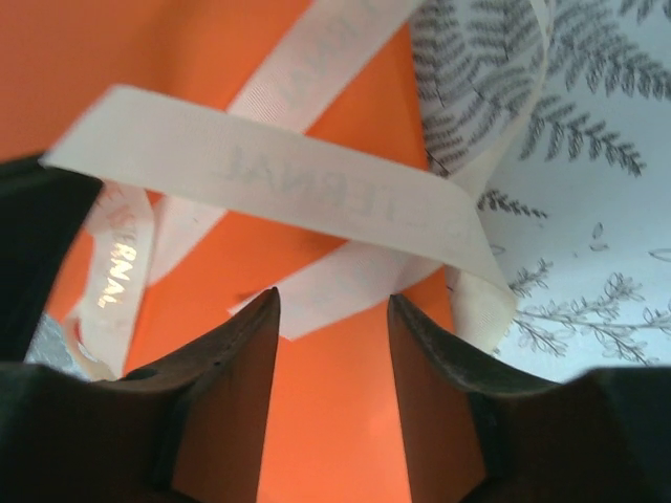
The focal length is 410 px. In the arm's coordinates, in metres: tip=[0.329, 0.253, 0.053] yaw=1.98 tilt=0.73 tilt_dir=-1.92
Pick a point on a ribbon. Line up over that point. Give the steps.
Ribbon: pixel (274, 173)
Spot straight below the gripper: (357, 284)
Gap right in the image: about -0.004 m
Gap up in the image: about 0.051 m
Image right, in the arm's axes = (cos(yaw), sin(yaw)) = (cos(1.98), sin(1.98)) = (-0.398, 0.917)
Image up, in the arm's axes = (-sin(yaw), cos(yaw)) = (-0.917, -0.398)
Move = gap right * image right + gap up * image up = -0.004 * (-0.398, 0.917) + 0.051 * (-0.917, -0.398) = (-0.045, -0.024) m
New position = tip + move = (0.329, 0.253) + (-0.045, -0.024) = (0.284, 0.229) m
Length of the move = sqrt((-0.045)^2 + (-0.024)^2) = 0.051 m
Lined up before the move (within 0.02 m)? 0.051 >= 0.02, so no
